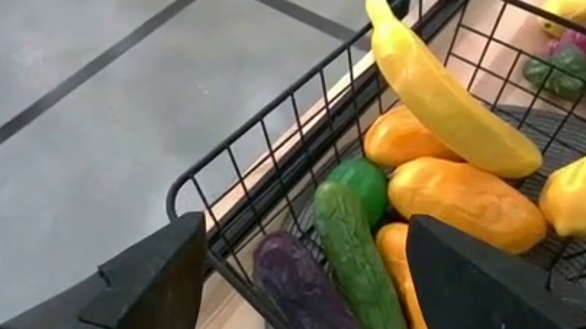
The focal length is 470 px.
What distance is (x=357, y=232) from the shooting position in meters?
0.31

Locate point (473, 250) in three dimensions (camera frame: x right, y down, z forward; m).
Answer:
(0.033, 0.016, 0.087)

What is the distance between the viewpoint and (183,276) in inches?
3.35

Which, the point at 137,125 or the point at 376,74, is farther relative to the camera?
the point at 137,125

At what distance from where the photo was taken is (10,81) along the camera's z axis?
1.74m

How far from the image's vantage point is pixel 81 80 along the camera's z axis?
1715 millimetres

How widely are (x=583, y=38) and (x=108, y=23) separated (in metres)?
1.86

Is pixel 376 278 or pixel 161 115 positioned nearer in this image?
pixel 376 278

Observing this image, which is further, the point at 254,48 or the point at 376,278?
the point at 254,48

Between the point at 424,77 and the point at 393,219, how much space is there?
0.11 meters

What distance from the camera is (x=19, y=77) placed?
174.9cm

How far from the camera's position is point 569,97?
0.43m

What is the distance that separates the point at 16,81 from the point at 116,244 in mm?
875

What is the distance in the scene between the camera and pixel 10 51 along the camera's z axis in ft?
6.02

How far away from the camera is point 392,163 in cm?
36.2

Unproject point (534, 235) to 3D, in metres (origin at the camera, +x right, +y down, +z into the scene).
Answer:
(0.166, 0.049, 0.331)

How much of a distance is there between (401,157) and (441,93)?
0.07 m
